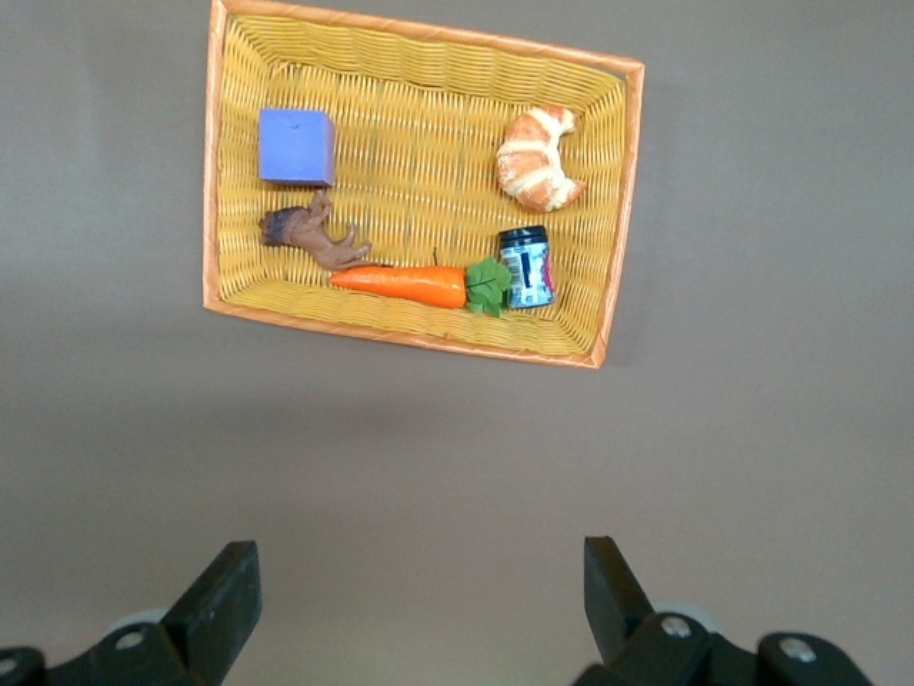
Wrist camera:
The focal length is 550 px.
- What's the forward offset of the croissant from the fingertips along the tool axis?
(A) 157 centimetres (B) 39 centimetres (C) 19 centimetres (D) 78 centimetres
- B
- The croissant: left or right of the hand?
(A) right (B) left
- A
